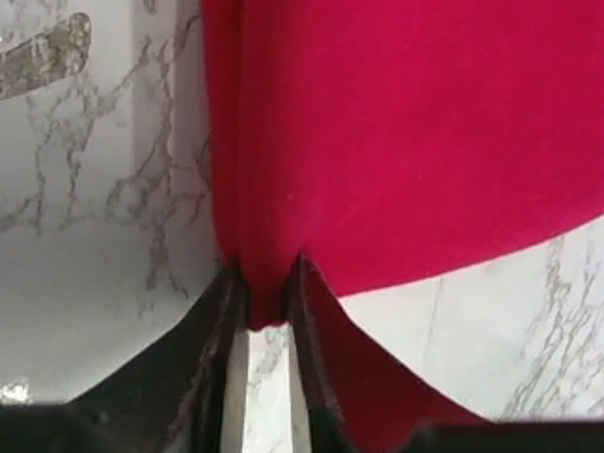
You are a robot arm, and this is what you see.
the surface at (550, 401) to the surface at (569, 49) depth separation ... 12.5 centimetres
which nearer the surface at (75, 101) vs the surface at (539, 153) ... The surface at (75, 101)
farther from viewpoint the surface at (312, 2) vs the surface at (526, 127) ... The surface at (526, 127)
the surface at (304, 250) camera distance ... 14.9 centimetres
